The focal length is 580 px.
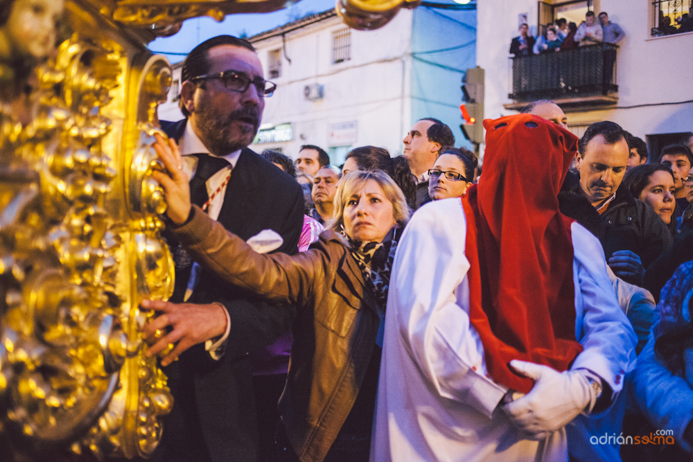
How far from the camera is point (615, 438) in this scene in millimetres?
2258

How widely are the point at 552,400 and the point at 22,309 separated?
4.90 feet

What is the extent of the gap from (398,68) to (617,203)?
1521 cm

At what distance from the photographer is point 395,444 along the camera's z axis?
2008mm

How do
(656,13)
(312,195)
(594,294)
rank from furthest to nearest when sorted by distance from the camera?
(656,13)
(312,195)
(594,294)

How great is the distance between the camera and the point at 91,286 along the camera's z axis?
3.50ft

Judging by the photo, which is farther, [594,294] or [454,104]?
[454,104]

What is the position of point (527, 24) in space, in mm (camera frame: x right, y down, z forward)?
(4524, -5175, 14445)

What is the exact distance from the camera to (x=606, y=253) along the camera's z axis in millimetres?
3404

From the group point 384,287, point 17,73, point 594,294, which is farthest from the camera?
point 384,287

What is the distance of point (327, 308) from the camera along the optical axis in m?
2.21

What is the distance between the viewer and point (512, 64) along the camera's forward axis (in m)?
15.1

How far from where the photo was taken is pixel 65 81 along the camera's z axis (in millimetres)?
978

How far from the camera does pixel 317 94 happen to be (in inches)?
776

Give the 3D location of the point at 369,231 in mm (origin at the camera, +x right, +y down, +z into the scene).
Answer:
(112, 0, 2791)

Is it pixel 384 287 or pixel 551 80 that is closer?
pixel 384 287

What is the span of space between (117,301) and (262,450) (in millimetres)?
1407

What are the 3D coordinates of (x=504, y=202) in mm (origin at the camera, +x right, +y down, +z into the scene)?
(567, -102, 2062)

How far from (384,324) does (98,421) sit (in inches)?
51.8

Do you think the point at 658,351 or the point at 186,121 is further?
the point at 658,351

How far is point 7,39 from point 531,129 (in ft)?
5.79

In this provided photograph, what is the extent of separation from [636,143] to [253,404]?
512 centimetres

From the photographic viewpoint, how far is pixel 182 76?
1.91m
